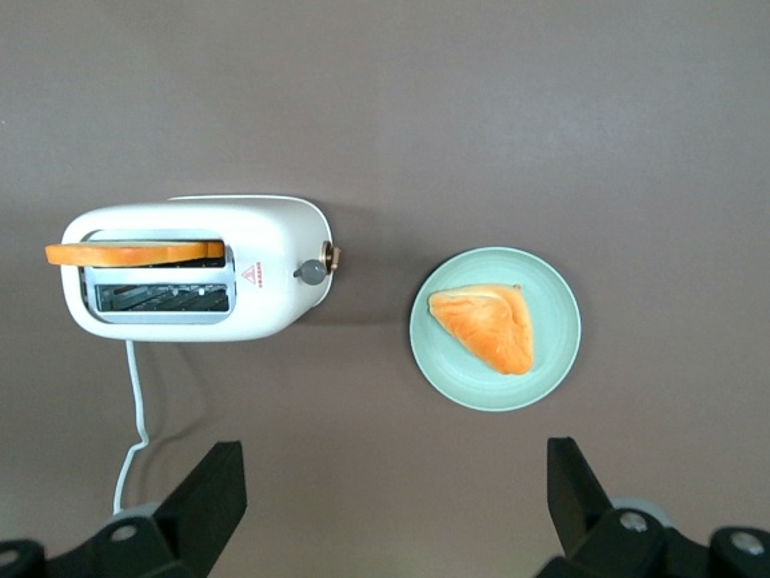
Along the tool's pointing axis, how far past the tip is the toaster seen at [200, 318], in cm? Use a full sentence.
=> The forward offset of the toaster seen at [200, 318] from the gripper's fingertips along the gripper's pointing direction is 32 cm.
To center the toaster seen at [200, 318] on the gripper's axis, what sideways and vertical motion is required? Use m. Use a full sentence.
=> The in-plane displacement from the gripper axis to the toaster seen at [200, 318] amounts to 0.21 m to the left and 0.04 m down.
